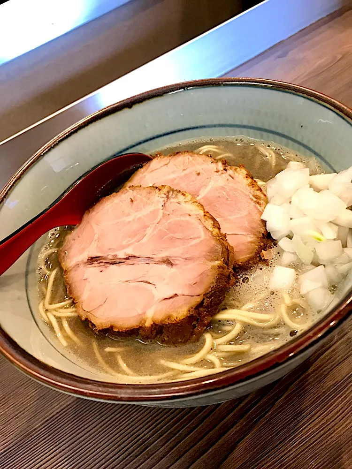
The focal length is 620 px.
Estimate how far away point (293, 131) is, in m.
0.316
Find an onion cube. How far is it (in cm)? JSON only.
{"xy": [293, 180], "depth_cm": 29.6}
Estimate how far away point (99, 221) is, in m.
0.311
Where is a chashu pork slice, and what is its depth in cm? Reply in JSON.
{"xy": [148, 265], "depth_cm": 28.5}
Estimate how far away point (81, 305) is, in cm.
28.8
